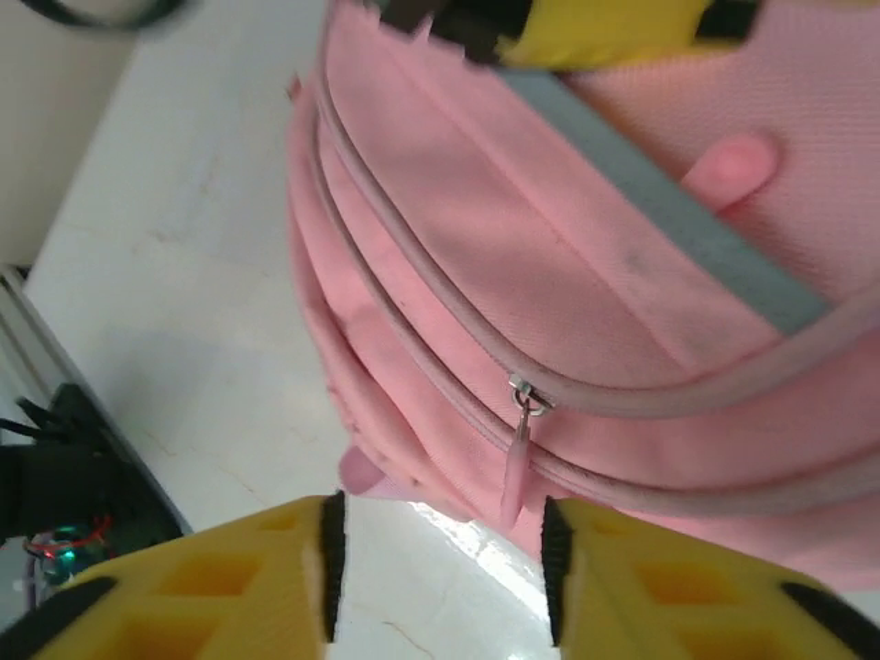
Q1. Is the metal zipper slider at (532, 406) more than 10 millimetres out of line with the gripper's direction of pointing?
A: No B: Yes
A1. B

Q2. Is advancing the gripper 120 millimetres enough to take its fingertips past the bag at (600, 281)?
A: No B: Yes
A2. B

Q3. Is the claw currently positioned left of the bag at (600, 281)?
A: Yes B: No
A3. A

